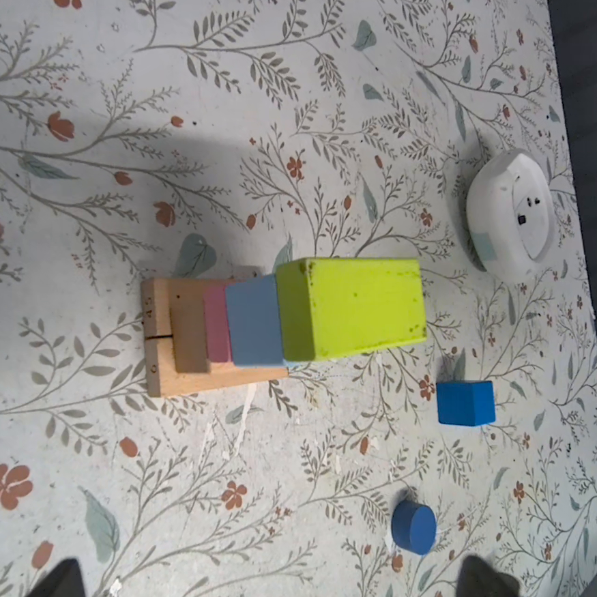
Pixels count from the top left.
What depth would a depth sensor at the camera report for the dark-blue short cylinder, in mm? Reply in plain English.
About 301 millimeters.
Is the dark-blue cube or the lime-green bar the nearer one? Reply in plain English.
That's the lime-green bar.
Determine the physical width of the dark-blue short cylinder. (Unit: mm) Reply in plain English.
Just about 34 millimeters.
